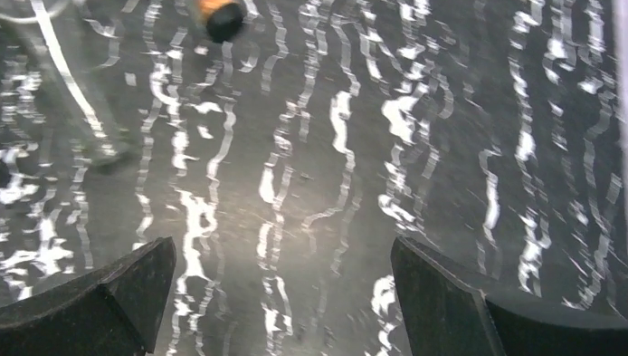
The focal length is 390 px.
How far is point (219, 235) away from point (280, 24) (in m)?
0.18

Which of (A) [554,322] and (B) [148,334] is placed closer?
(A) [554,322]

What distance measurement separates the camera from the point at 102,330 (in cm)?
8.7

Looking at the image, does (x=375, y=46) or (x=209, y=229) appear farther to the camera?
(x=375, y=46)

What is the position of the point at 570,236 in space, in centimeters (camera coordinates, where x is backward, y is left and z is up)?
(-36.7, -23.2, -5.4)

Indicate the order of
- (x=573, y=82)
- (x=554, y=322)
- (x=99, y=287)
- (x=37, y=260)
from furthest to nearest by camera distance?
(x=573, y=82), (x=37, y=260), (x=99, y=287), (x=554, y=322)

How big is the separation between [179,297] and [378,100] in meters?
0.23

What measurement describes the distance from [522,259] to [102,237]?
1.126 ft

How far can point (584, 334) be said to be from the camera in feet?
0.18

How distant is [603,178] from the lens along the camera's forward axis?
0.39 metres

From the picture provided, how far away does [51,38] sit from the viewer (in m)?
0.27

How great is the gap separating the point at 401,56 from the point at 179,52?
0.624 ft

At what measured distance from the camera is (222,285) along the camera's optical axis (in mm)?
283

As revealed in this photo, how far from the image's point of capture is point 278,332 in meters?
0.29

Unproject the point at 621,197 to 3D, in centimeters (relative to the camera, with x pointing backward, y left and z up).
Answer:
(-38.9, -29.1, -1.9)

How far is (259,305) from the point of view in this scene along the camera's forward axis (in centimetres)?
28.7

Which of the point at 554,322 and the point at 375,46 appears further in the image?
the point at 375,46

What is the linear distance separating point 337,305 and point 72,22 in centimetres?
29.3

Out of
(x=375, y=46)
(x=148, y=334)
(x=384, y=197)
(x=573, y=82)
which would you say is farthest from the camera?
(x=573, y=82)

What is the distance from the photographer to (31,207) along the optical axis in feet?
0.85

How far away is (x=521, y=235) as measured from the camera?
354 mm

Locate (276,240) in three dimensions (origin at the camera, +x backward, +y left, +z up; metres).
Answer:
(-0.299, 0.029, -0.048)

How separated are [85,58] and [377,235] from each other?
0.27 meters
